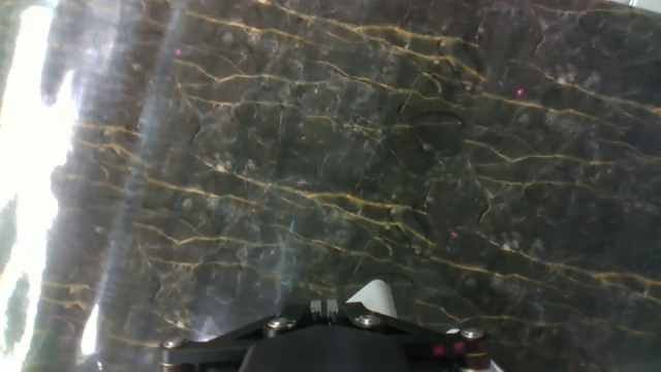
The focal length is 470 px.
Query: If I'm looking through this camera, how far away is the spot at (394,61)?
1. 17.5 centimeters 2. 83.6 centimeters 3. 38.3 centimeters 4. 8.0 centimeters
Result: 3.
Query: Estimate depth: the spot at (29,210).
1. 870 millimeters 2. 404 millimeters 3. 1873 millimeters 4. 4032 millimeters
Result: 2.
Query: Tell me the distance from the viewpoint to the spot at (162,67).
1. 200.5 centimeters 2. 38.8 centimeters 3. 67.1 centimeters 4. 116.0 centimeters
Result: 2.
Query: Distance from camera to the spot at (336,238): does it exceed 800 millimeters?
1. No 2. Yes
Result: 1.
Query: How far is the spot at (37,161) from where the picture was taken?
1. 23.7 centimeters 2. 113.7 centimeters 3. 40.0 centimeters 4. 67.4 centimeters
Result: 3.
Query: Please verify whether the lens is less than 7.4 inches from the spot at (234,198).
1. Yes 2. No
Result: 2.
